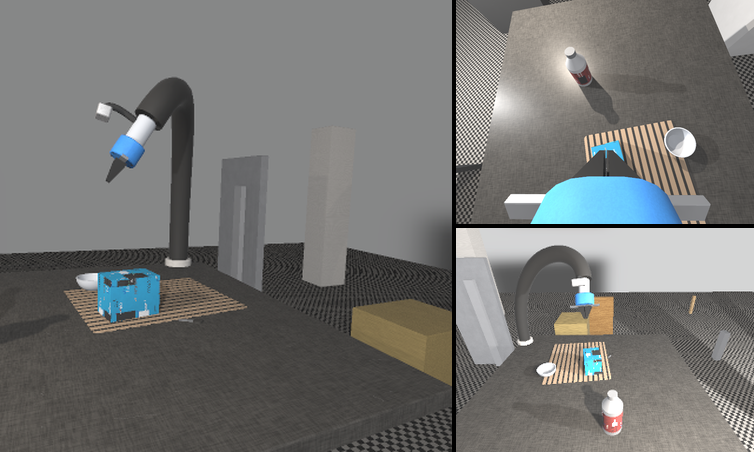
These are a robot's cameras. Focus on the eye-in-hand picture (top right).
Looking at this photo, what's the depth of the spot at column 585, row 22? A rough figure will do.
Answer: around 0.54 meters
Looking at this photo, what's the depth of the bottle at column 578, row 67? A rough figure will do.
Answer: around 0.35 meters
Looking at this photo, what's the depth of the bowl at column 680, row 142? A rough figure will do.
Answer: around 0.36 meters
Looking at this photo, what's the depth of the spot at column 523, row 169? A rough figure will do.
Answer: around 0.40 meters
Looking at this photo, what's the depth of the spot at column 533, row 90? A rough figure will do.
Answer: around 0.48 meters
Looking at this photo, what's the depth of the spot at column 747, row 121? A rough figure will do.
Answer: around 0.36 meters
